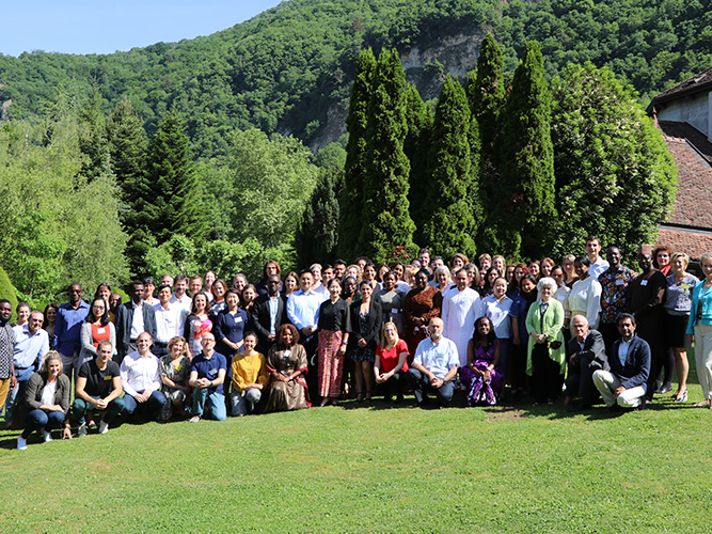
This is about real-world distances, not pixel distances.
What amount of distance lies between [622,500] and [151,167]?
46.9 m

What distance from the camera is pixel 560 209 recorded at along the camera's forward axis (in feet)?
68.7

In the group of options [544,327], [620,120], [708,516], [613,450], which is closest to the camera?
[708,516]

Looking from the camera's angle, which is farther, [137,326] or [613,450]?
[137,326]

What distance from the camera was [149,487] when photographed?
23.6ft

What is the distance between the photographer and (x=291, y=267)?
39.4m

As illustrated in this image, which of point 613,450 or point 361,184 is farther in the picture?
point 361,184

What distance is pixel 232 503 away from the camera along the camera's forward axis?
661 cm

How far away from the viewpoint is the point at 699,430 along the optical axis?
8093 mm

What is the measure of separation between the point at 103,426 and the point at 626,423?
22.6 ft

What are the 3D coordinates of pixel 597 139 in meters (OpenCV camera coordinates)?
(6.87, -3.63, 20.40)

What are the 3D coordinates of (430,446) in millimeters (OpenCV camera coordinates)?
(858, 2066, 8204)

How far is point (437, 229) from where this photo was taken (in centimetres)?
2151

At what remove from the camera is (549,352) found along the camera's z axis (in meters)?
9.86

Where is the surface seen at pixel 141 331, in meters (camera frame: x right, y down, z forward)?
(-3.26, 0.98, 10.82)

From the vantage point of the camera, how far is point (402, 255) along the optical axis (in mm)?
20702

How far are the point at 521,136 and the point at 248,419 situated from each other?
46.0ft

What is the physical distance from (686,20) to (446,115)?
46509 millimetres

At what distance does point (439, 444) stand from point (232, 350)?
3.99 meters

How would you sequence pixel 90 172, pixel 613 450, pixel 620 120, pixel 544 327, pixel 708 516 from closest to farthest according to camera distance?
pixel 708 516
pixel 613 450
pixel 544 327
pixel 620 120
pixel 90 172

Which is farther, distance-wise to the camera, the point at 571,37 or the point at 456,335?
the point at 571,37

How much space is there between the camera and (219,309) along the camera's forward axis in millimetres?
11284

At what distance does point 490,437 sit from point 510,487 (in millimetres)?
1699
